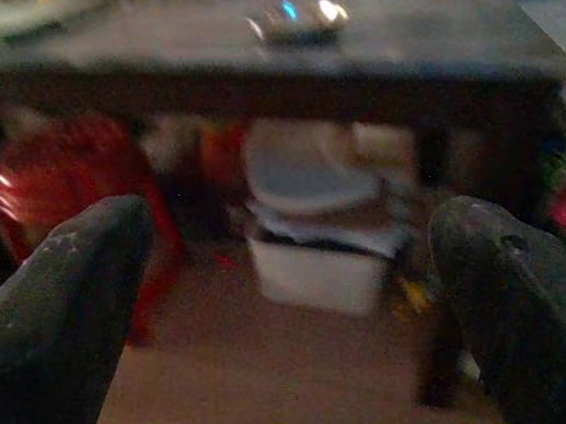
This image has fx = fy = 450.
camera range to the spot at pixel <252, 234> (m): 0.939
camera range to the spot at pixel <515, 307> (m): 0.073
camera range to the spot at pixel <154, 3> (m): 0.776
camera range to the spot at pixel <148, 407> (m): 0.862
camera range to the spot at pixel <406, 292> (m): 1.004
camera range to the spot at pixel <195, 398> (m): 0.872
distance from camera to the spot at pixel <283, 214> (m): 0.920
